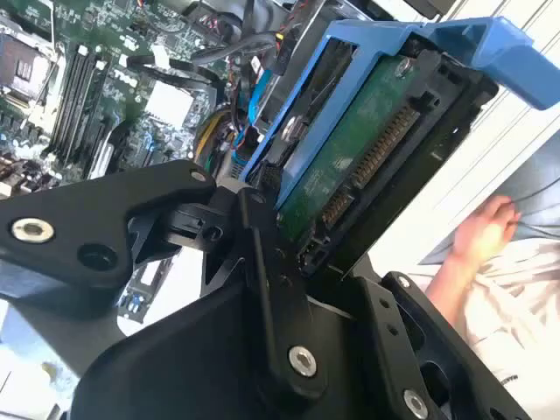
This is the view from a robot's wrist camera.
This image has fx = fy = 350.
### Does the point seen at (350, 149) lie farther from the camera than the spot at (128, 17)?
no

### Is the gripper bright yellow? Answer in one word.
No

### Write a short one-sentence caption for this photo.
A black robotic gripper holds a computer part in a blue frame above the open insides of a computer.

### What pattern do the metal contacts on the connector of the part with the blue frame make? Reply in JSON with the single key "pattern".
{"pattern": "rows of small parallel pins"}

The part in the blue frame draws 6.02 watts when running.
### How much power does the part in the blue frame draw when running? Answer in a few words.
6.02 watts

